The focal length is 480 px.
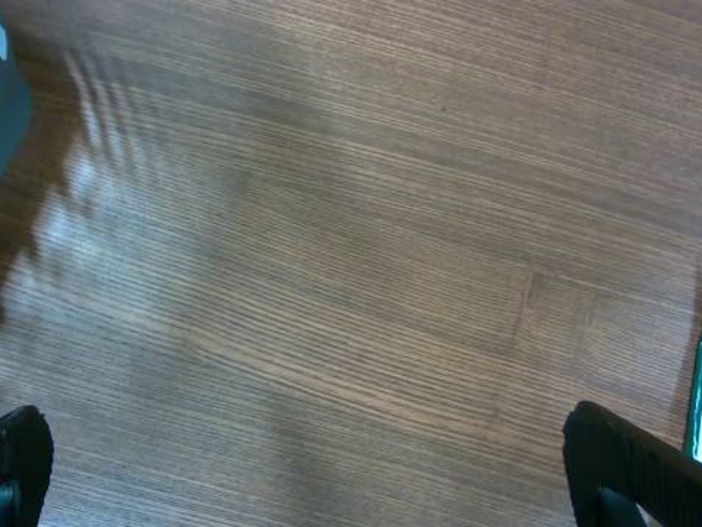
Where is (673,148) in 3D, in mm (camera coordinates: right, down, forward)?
(191, -68, 293)

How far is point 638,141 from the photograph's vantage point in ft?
0.955

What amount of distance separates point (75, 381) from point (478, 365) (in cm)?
20.6

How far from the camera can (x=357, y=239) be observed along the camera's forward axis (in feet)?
0.845

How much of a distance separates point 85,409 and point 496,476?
0.210 metres

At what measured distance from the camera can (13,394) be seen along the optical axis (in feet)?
0.723

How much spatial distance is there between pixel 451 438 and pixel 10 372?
224 mm

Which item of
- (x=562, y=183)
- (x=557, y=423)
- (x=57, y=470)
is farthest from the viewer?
(x=562, y=183)

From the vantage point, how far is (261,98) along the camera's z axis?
26.3 cm

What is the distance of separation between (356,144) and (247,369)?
0.444 feet

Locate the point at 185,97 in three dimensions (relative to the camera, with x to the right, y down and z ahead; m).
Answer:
(-0.092, -0.092, 0.257)

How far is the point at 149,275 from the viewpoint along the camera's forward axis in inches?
9.41

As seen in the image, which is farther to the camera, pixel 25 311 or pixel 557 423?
pixel 557 423

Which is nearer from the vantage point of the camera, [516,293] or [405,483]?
[405,483]

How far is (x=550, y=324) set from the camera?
0.265m

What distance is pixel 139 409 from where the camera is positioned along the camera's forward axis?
0.228m

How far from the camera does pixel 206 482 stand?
0.227m

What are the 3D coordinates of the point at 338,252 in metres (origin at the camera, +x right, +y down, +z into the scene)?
(-0.007, -0.006, 0.255)

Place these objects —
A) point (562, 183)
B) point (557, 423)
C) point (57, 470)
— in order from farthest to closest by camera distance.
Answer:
point (562, 183), point (557, 423), point (57, 470)

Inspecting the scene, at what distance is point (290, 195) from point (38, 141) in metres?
0.138

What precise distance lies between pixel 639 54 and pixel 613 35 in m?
0.020

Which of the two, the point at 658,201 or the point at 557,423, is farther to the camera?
the point at 658,201

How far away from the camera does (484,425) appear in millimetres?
251
